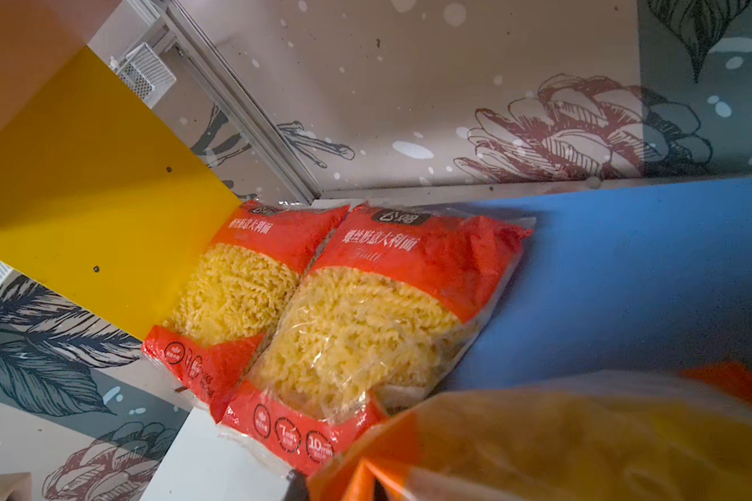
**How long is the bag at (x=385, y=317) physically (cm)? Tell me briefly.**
19.1 cm, roughly.

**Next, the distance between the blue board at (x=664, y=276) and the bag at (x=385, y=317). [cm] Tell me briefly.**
roughly 15.7 cm

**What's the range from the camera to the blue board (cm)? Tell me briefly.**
Around 21.4 cm.

